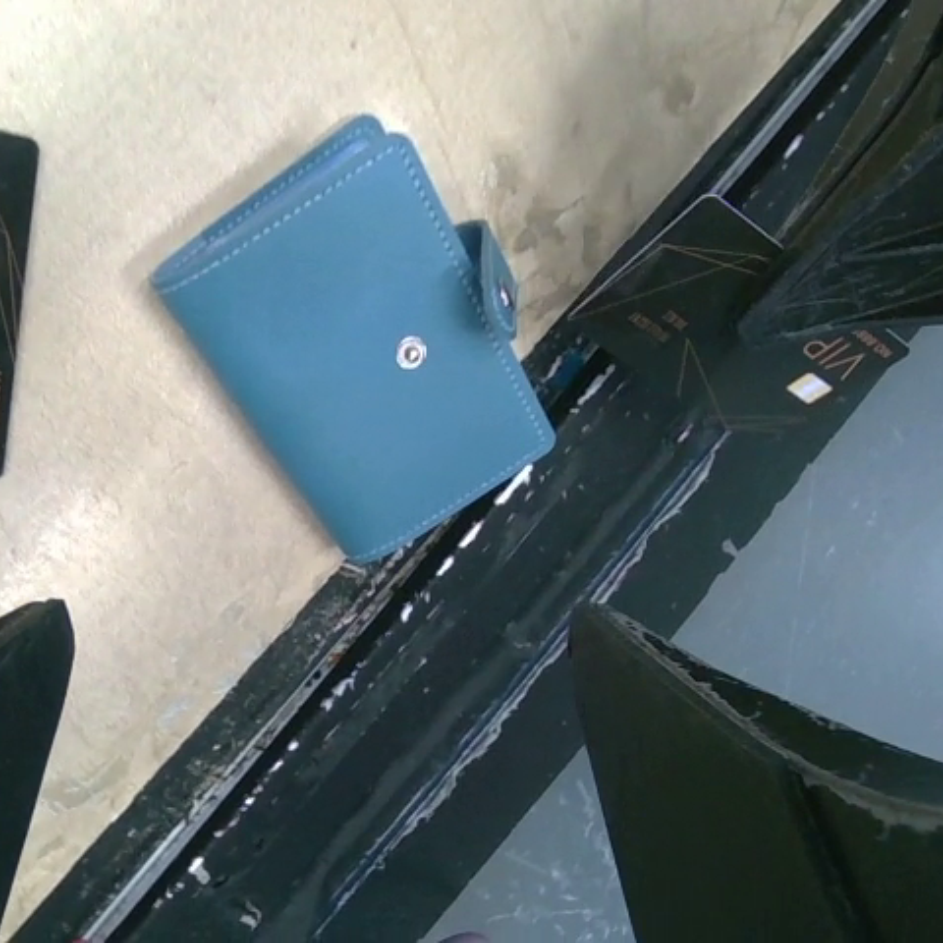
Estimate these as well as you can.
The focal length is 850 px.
Where in the image do you see a black card, and how far from the camera (in centimetres)? It may not be in the frame, in which case answer missing.
Answer: (678,295), 23.7 cm
